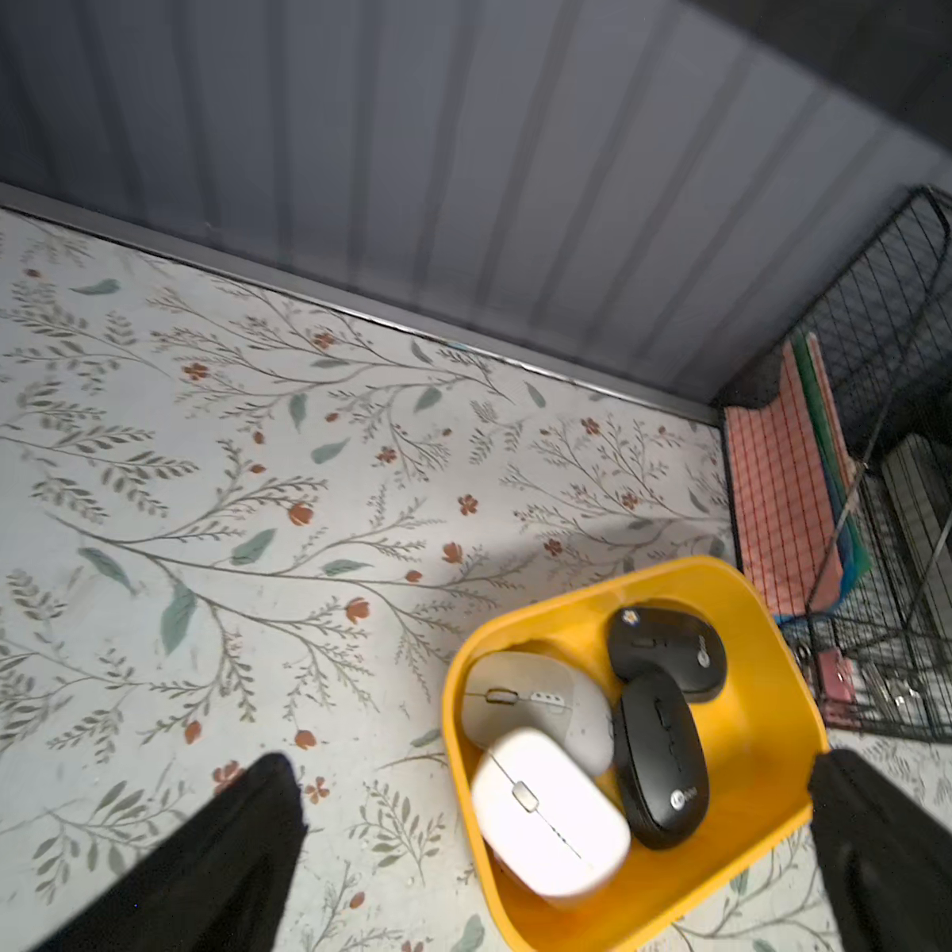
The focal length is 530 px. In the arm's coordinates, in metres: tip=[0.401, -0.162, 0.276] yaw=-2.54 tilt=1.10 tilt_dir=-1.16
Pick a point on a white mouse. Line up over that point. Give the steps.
White mouse: pixel (554, 831)
Spot straight below the gripper: (388, 836)
Error right in the picture ≈ 0.080 m
Error up in the picture ≈ 0.001 m
Picture right, in the arm's axes = (cos(yaw), sin(yaw)) = (cos(-2.54), sin(-2.54)) = (-0.824, -0.566)
Picture up, in the arm's axes = (-sin(yaw), cos(yaw)) = (0.566, -0.824)
Move = error right · picture right + error up · picture up = 0.080 · (-0.824, -0.566) + 0.001 · (0.566, -0.824) = (-0.065, -0.046) m
New position = tip + move = (0.401, -0.162) + (-0.065, -0.046) = (0.336, -0.208) m
Distance to move = √((-0.065)² + (-0.046)²) = 0.080 m
Lined up before the move (within 0.02 m)? 0.080 ≥ 0.02, so no
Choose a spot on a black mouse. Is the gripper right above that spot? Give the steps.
Black mouse: pixel (659, 755)
Spot straight below the gripper: (388, 836)
Error right in the picture ≈ 0.153 m
Error up in the picture ≈ 0.038 m
Picture right, in the arm's axes = (cos(yaw), sin(yaw)) = (cos(-2.54), sin(-2.54)) = (-0.824, -0.566)
Picture up, in the arm's axes = (-sin(yaw), cos(yaw)) = (0.566, -0.824)
Move = error right · picture right + error up · picture up = 0.153 · (-0.824, -0.566) + 0.038 · (0.566, -0.824) = (-0.105, -0.118) m
New position = tip + move = (0.401, -0.162) + (-0.105, -0.118) = (0.296, -0.280) m
Distance to move = √((-0.105)² + (-0.118)²) = 0.158 m
Lined up (within 0.02 m)? 0.158 ≥ 0.02, so no
